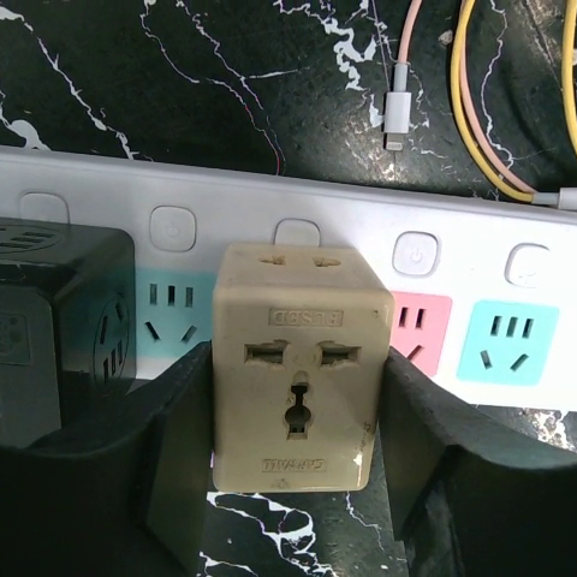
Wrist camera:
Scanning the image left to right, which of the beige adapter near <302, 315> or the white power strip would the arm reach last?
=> The white power strip.
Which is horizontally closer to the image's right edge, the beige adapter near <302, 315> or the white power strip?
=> The white power strip.
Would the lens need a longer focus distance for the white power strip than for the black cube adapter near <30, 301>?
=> Yes.
